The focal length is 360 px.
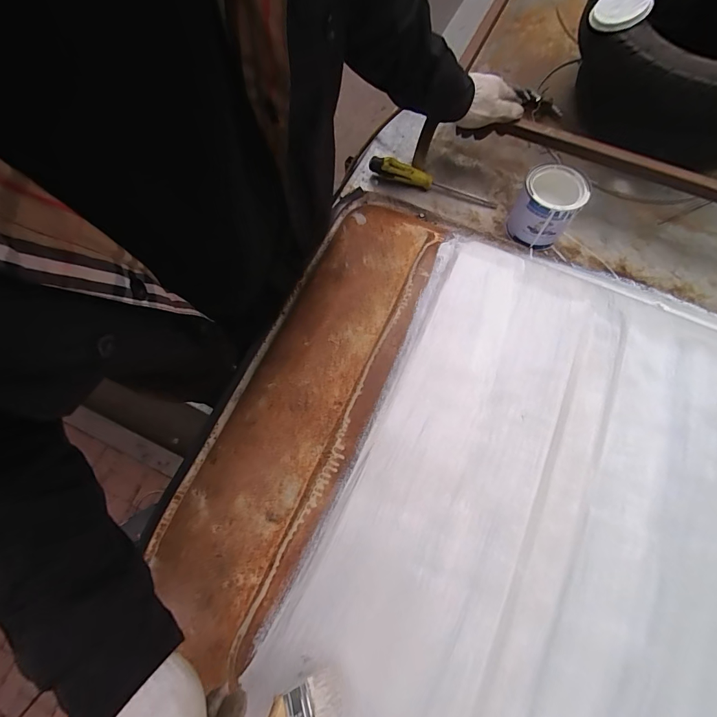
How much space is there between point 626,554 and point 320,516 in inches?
13.08

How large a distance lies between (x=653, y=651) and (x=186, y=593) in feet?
1.611

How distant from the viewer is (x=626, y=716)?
1.158 feet

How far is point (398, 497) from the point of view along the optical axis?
1.347ft

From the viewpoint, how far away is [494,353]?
0.463 metres

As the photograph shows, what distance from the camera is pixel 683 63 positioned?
505 millimetres

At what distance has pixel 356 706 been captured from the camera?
36.0 cm

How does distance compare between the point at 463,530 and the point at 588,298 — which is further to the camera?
the point at 588,298

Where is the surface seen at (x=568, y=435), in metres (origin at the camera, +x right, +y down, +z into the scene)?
(0.249, 0.092, 0.428)

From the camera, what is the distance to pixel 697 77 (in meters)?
0.502

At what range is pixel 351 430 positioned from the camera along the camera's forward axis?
1.414ft

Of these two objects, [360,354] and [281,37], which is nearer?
[281,37]

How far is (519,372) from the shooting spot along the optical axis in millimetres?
452

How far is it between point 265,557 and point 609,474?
1.311ft

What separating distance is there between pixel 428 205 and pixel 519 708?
0.664 meters

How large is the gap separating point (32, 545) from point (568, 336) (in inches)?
22.68

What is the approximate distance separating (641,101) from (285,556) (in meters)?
0.799

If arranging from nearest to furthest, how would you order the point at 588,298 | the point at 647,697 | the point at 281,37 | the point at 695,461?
the point at 281,37 < the point at 647,697 < the point at 695,461 < the point at 588,298

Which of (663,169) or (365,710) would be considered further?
(663,169)

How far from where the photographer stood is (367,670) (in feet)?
1.209

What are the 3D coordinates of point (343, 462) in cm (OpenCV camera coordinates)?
(-1.7, 12.0, 41.9)

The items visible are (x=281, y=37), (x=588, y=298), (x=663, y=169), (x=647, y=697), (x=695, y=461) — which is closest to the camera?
(x=281, y=37)

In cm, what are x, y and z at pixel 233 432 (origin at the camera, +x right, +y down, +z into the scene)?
(-16.0, 9.4, 46.1)
